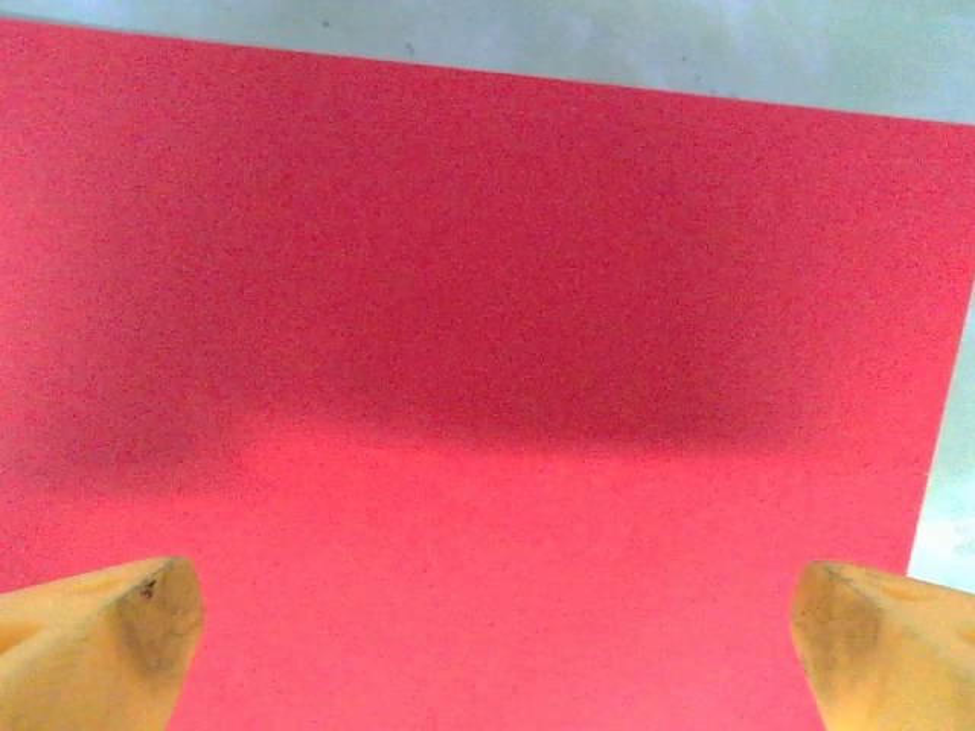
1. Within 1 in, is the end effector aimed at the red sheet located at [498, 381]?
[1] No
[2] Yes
2
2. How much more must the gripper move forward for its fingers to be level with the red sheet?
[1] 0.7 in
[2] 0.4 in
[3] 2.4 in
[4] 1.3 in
4
